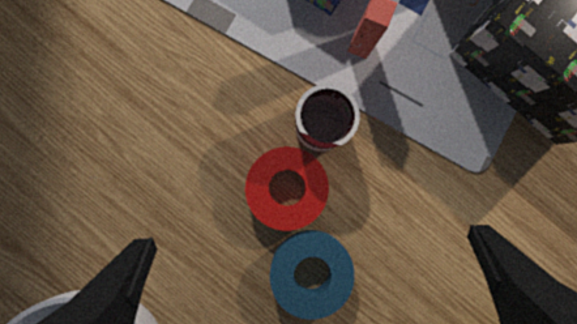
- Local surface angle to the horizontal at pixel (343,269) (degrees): 0 degrees
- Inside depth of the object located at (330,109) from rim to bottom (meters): 0.048 m
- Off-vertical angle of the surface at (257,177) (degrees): 90 degrees
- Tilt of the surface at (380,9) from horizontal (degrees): 0 degrees
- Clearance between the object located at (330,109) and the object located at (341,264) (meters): 0.070 m
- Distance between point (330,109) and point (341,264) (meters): 0.136 m
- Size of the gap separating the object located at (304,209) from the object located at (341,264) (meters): 0.005 m
